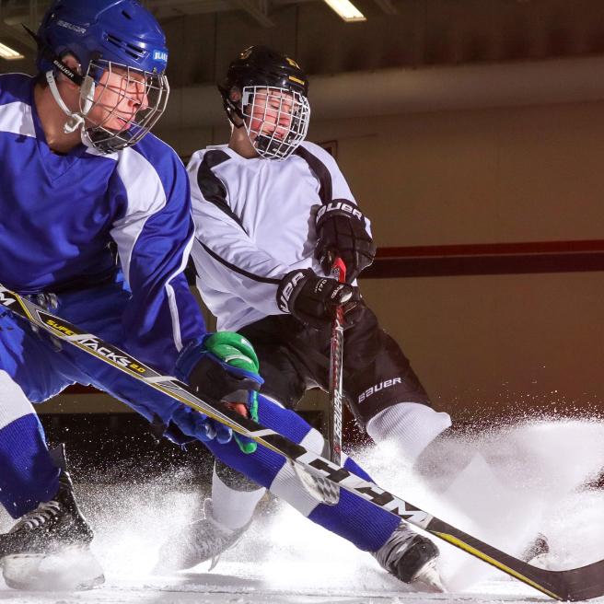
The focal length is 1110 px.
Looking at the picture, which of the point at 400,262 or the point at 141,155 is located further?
the point at 400,262

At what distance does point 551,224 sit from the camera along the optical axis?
8.93m

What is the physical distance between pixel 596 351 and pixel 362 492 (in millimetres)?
7100

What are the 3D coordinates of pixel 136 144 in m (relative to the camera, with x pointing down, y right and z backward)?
(-0.32, -0.34, -2.25)

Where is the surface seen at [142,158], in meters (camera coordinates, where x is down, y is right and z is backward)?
(-0.29, -0.33, -2.27)

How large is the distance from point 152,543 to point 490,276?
21.1 ft

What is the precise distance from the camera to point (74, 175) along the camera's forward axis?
7.17ft

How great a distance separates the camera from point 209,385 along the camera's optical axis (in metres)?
1.99

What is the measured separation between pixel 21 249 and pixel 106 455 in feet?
23.1

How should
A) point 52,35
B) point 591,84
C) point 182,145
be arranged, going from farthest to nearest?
point 182,145, point 591,84, point 52,35

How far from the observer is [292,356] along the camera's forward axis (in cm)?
293

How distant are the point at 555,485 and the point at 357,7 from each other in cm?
677

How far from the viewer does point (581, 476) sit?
3.24 m

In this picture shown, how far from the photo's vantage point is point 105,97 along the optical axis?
2.10m

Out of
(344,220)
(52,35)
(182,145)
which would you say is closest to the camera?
(52,35)

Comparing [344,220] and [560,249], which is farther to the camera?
[560,249]

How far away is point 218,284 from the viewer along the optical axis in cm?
304

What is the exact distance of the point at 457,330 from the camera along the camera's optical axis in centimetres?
915

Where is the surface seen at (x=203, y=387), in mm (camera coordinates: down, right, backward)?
(154, -179, -1996)

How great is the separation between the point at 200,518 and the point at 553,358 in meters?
6.26

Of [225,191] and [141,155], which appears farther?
[225,191]

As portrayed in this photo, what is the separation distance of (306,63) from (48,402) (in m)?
3.93

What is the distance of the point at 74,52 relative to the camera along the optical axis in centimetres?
213
